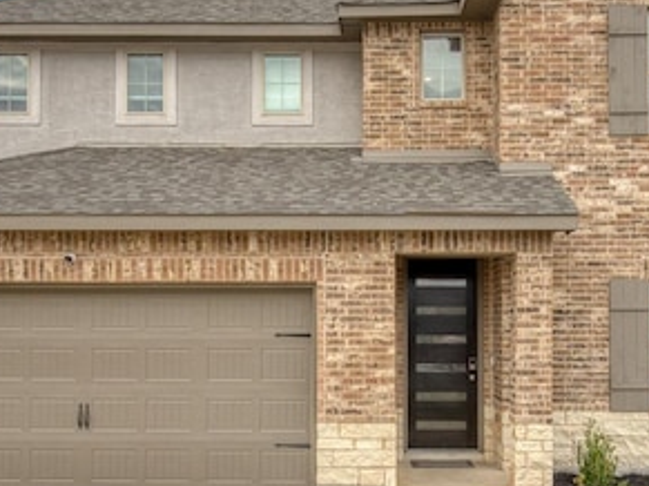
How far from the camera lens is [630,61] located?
10.4m

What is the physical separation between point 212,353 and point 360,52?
503cm

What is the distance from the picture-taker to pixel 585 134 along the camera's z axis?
10418 mm

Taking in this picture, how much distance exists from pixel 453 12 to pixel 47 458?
745 centimetres

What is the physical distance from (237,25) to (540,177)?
466 centimetres

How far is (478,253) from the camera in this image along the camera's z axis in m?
9.43

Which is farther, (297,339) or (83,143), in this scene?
(83,143)

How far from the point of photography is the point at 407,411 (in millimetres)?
11262

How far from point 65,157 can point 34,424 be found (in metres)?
3.87

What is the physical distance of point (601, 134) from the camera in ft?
34.1

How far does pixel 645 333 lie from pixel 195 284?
17.6 ft

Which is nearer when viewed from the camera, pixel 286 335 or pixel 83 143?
pixel 286 335

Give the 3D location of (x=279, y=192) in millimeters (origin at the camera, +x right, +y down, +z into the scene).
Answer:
(-523, -583, 9900)

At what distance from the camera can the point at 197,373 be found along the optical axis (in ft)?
31.6

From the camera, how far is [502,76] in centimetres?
1047

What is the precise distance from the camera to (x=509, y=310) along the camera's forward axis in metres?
9.81

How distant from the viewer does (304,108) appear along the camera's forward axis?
12196 millimetres

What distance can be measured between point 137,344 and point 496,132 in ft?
17.1

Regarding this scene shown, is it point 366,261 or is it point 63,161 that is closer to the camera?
point 366,261

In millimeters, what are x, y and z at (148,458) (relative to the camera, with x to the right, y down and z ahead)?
(-2029, 2479, 9574)

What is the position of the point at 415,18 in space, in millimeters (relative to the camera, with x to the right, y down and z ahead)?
(1193, -2917, 11144)
